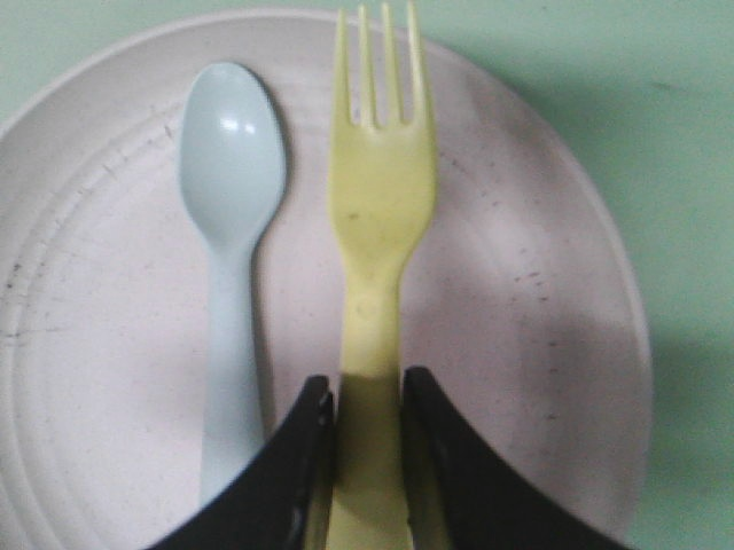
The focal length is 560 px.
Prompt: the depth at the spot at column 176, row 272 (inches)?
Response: 7.1 in.

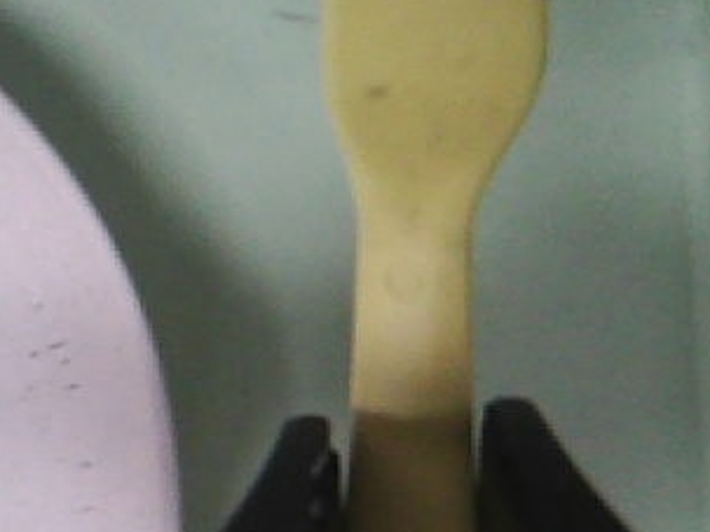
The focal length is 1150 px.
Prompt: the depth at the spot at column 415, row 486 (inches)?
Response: 4.4 in.

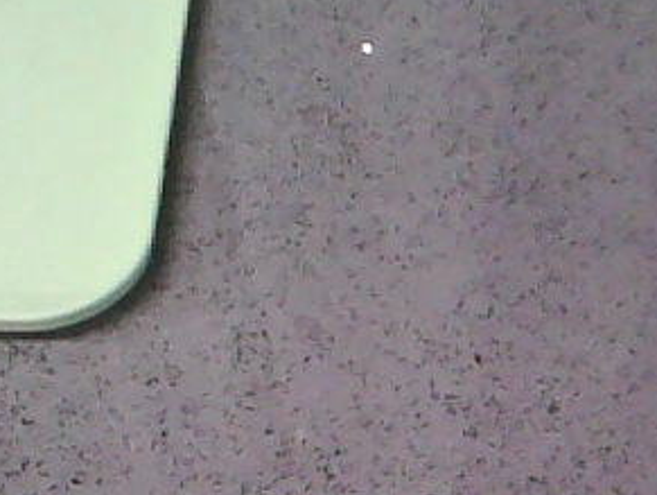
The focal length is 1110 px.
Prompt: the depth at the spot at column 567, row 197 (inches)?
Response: 14.7 in.

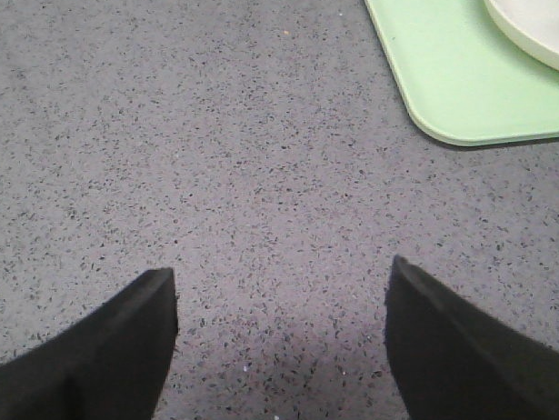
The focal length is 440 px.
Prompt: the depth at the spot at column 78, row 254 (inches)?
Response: 10.0 in.

